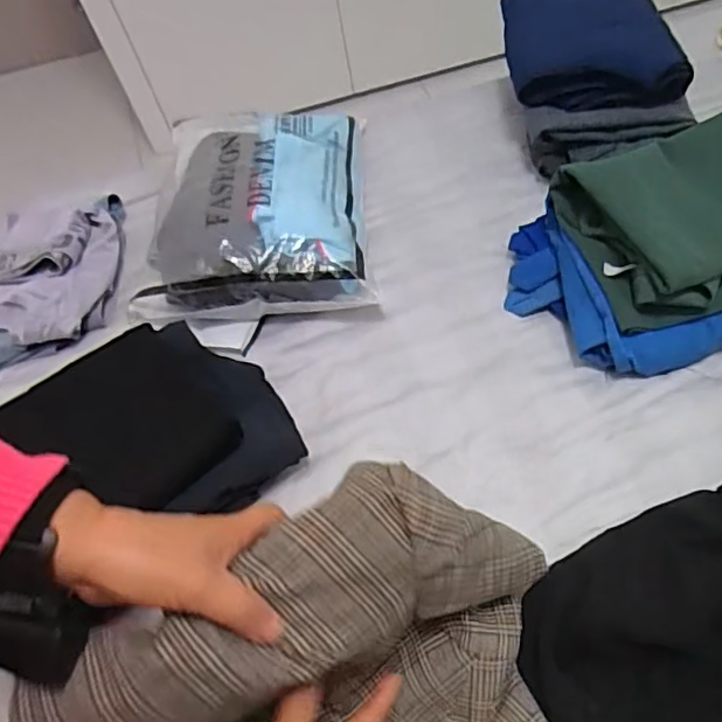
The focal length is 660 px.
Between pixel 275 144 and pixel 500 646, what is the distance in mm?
591

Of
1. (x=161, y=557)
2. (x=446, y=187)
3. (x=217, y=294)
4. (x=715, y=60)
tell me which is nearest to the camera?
(x=161, y=557)

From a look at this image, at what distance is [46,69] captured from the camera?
2100 mm

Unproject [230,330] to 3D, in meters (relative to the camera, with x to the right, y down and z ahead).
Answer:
(-0.133, -0.031, 0.725)

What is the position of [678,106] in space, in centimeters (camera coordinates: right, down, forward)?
(37.6, -29.8, 75.5)

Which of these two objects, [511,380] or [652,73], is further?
[652,73]

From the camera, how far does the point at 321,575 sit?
383mm

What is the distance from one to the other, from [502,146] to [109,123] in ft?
5.100

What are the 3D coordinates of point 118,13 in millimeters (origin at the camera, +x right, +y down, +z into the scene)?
(-540, -790, 1624)

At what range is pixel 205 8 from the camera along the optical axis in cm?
161.1

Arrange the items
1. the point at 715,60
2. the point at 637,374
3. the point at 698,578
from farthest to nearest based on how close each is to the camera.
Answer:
the point at 715,60 → the point at 637,374 → the point at 698,578

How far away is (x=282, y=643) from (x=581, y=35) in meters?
0.802

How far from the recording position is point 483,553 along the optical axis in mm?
436

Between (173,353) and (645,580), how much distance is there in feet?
1.534

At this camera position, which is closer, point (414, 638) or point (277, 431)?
point (414, 638)

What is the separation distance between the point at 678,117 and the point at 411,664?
65.3 centimetres

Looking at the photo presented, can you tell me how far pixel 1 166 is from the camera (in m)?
2.265

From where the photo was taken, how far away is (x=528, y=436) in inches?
24.06

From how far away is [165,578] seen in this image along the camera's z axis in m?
0.352

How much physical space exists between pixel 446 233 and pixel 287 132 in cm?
21.9

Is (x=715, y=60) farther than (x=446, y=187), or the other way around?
(x=715, y=60)

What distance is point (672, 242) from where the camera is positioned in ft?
1.984

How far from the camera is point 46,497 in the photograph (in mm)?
353
